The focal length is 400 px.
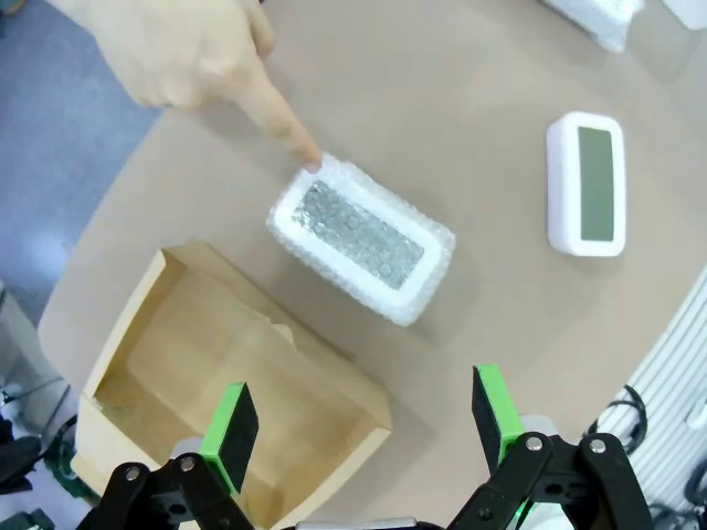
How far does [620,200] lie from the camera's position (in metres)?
0.327

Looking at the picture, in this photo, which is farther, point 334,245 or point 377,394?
point 377,394

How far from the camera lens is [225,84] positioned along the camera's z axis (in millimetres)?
168

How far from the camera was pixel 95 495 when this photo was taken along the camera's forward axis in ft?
3.989

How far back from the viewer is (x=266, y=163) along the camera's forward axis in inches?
14.87

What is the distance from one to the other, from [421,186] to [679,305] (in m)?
0.361

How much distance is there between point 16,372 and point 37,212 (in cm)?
80.0

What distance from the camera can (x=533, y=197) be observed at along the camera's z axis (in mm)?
375

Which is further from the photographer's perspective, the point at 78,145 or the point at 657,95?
the point at 78,145

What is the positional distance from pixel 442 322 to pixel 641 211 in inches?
10.50

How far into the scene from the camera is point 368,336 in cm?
39.5

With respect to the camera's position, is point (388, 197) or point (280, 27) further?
point (280, 27)

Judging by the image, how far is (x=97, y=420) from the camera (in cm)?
32.5

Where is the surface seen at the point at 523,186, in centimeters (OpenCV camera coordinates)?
(16.7, -8.6, 37.4)

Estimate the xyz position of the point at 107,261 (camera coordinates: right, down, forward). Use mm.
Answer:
(-280, -12, 393)

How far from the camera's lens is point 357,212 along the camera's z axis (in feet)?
1.049

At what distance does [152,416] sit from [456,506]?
1.196ft

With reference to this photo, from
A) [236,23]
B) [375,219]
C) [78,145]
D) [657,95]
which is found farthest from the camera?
[78,145]

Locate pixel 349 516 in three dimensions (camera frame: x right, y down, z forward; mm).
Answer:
(-8, 294, 421)

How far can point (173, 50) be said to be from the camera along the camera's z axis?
15.4cm

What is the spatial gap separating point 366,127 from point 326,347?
217 millimetres

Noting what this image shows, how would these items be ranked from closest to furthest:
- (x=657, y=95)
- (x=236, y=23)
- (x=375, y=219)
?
(x=236, y=23)
(x=375, y=219)
(x=657, y=95)

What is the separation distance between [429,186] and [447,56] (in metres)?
0.138
